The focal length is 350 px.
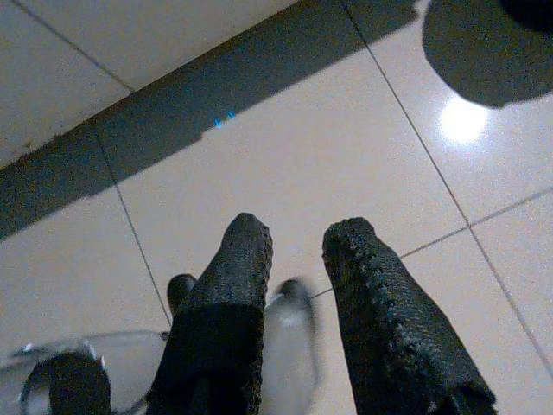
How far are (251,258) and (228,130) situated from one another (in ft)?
2.092

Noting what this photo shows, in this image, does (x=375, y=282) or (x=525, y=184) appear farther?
(x=525, y=184)

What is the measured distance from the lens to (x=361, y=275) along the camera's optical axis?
73mm

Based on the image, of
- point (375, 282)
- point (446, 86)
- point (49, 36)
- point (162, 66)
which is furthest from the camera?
point (446, 86)

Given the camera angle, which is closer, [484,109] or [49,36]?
[49,36]

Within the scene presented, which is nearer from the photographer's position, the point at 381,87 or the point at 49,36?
the point at 49,36

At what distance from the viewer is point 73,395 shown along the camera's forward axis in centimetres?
24.4

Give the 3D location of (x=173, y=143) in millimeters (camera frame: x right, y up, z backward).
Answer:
(-209, 123, -703)

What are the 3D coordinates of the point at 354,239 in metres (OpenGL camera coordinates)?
(0.019, -0.008, -0.085)

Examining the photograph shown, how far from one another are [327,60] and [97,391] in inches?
25.18

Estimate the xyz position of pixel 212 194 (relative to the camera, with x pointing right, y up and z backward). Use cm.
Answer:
(-12.5, 2.1, -68.1)

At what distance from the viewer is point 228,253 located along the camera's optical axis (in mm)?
77

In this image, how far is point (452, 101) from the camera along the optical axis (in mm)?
643

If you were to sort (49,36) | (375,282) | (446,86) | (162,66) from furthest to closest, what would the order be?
(446,86) → (162,66) → (49,36) → (375,282)

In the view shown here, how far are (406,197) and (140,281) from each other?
535mm

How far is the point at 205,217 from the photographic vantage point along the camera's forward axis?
2.223ft

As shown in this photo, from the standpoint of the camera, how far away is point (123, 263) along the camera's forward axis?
27.20 inches

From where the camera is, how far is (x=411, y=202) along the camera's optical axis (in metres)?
0.633

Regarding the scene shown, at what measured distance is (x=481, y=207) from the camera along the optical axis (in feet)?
2.025

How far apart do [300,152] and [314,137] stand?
40 mm

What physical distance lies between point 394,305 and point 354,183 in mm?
602

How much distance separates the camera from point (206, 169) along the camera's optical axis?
2.259ft

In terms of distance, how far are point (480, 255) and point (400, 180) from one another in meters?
0.191
